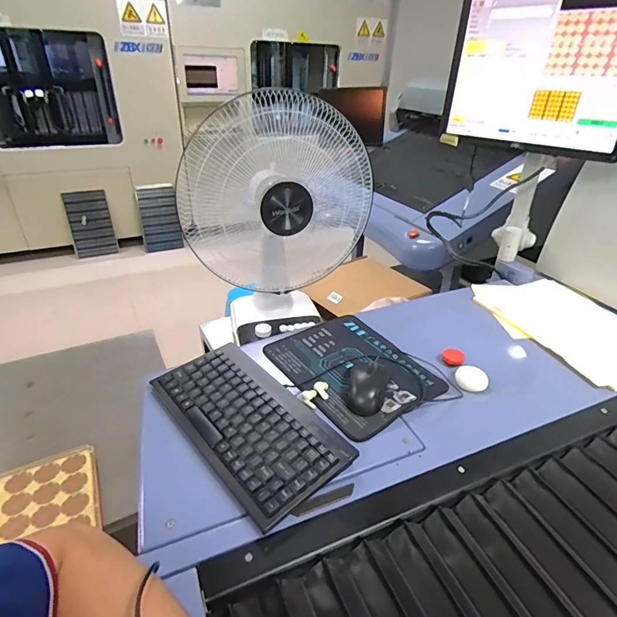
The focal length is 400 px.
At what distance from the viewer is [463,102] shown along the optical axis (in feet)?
3.004

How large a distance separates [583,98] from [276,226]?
2.172ft

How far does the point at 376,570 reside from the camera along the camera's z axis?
40.9 cm

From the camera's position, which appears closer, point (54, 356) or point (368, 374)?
point (368, 374)

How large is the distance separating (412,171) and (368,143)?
0.290 m

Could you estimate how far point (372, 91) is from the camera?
2.149 m

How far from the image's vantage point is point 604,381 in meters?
0.654

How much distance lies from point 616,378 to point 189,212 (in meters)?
0.937

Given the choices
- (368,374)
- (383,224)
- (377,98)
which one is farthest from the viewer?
(377,98)

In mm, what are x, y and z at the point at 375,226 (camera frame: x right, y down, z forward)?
(287, -352, 1711)

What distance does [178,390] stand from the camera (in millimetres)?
588

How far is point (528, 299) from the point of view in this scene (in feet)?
2.845

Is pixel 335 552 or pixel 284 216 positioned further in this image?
pixel 284 216

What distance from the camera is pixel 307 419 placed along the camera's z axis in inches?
21.08

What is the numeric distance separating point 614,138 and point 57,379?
55.21 inches

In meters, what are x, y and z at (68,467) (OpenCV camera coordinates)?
(-0.474, 0.315, 0.792)

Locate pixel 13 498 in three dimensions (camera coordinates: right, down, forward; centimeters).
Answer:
(-54.1, 34.9, 73.4)

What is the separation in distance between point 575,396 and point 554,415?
0.067 meters

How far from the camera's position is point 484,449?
0.537 meters

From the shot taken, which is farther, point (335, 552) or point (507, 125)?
point (507, 125)

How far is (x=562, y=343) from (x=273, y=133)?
77.8cm

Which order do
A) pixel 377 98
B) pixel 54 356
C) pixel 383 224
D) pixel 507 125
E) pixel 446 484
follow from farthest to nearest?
1. pixel 377 98
2. pixel 383 224
3. pixel 54 356
4. pixel 507 125
5. pixel 446 484

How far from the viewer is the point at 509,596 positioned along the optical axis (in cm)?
40.9
